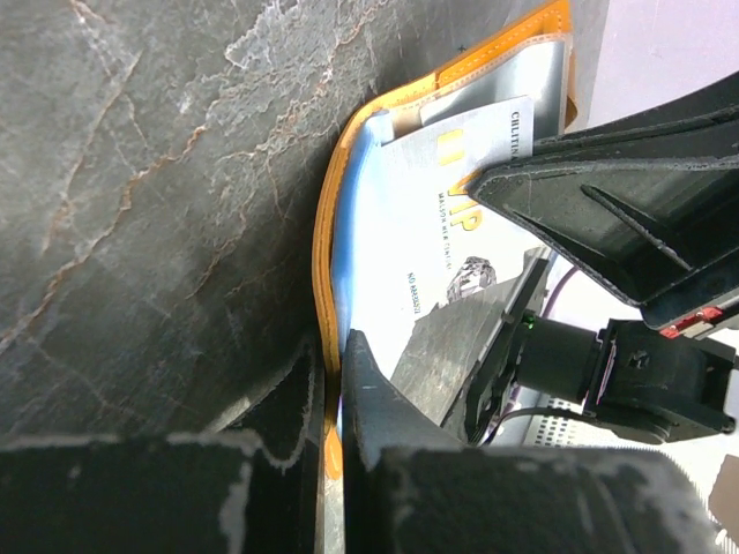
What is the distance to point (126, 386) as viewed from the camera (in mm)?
95

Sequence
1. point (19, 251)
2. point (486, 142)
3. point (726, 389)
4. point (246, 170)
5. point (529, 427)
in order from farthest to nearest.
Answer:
point (529, 427) → point (726, 389) → point (486, 142) → point (246, 170) → point (19, 251)

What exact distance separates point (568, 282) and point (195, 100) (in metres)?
0.466

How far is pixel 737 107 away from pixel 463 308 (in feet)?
0.539

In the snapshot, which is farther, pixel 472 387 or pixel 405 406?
pixel 472 387

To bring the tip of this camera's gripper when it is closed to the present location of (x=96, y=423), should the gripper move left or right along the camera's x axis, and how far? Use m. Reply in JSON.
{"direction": "left", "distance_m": 0.041}

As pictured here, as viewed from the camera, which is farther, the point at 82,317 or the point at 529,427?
the point at 529,427

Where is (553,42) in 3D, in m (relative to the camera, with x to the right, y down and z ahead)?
(0.058, -0.074, 0.160)

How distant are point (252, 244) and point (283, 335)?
1.28 inches

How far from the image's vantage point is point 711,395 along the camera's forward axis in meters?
0.357

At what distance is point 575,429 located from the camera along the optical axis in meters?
0.733

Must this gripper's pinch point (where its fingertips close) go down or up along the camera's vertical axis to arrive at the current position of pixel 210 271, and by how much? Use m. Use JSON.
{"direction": "up", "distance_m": 0.020}

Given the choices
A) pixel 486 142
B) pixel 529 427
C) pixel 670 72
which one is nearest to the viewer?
pixel 486 142

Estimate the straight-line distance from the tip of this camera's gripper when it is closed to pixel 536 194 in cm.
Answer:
8.5

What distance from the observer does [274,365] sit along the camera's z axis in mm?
138

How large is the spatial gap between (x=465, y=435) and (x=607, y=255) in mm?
232

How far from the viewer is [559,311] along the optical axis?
493 mm

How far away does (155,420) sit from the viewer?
104mm

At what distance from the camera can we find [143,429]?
101 mm

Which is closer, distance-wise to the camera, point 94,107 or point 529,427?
point 94,107

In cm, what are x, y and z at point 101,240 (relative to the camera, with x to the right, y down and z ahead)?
(-4.6, -0.6, 8.3)

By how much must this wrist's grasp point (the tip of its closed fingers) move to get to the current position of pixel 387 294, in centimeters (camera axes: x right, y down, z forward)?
(1.7, -1.3, 2.5)

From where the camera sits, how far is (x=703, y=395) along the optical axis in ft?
1.175

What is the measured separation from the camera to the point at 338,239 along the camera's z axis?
5.16 inches

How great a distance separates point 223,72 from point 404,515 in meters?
0.092

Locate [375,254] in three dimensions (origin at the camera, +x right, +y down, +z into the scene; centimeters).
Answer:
(0.2, -0.7, 15.7)

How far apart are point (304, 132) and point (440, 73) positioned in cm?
5.4
